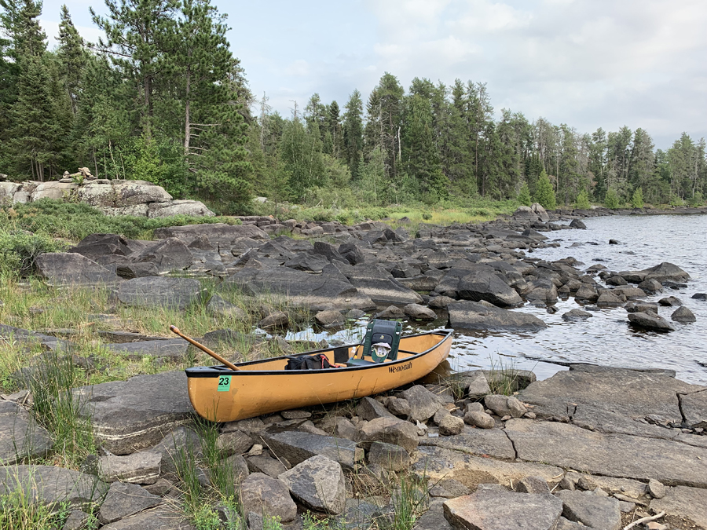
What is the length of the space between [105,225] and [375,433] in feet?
65.6

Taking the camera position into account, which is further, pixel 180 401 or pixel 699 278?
pixel 699 278

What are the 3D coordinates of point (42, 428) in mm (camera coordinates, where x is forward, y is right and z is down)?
(4242, -2900, 1522)

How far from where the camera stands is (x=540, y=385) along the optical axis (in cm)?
687

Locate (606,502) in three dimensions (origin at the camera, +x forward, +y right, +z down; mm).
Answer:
(3762, 2092, 1959)

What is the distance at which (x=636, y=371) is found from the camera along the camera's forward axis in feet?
24.0

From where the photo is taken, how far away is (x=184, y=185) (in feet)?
108

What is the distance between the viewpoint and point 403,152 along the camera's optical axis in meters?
73.2

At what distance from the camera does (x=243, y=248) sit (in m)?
21.5

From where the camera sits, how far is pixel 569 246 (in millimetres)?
28922

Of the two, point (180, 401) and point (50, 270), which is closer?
point (180, 401)

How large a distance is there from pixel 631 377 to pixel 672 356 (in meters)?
2.43

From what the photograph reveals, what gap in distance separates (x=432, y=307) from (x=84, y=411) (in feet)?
30.2

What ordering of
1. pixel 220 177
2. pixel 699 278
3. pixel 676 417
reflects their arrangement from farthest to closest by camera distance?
pixel 220 177, pixel 699 278, pixel 676 417

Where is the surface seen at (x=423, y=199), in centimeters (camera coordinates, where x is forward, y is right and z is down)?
(6025, 919, -873)

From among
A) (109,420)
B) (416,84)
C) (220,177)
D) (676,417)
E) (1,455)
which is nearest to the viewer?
(1,455)

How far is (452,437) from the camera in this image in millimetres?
5230

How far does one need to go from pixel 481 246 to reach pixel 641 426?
68.3 ft

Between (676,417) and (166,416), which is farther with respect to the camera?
(676,417)

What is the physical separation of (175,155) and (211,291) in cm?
2523

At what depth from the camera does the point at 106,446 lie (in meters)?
4.35

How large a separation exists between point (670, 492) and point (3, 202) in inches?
1156

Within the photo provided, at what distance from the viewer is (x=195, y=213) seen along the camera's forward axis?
91.0 ft
